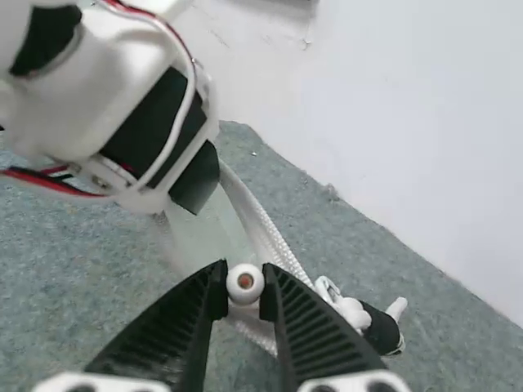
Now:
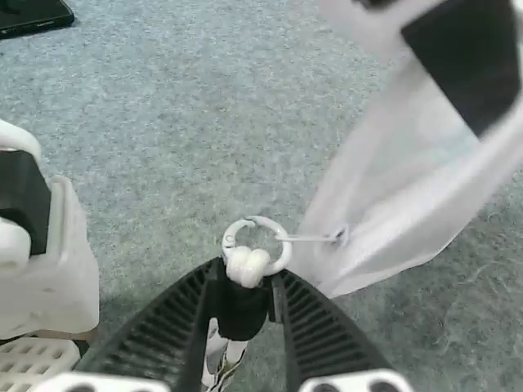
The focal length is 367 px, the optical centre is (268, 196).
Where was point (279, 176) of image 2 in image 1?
hidden
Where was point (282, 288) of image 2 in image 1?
on the gripper
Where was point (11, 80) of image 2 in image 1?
out of view
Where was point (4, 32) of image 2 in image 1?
out of view
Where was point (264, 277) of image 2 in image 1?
moved
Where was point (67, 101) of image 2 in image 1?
out of view
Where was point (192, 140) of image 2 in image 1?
[80, 319]
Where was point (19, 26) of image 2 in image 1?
out of view
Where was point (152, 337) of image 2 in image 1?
on the gripper
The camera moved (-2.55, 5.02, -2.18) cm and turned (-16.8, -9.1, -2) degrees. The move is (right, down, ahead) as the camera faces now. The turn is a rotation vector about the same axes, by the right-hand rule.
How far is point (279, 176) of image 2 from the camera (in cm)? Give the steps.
In image 1: hidden, so can't triangulate
Depth ≈ 30.8 cm
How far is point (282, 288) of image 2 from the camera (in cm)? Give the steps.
In image 1: it moves with the camera, so can't triangulate
Depth ≈ 11.4 cm
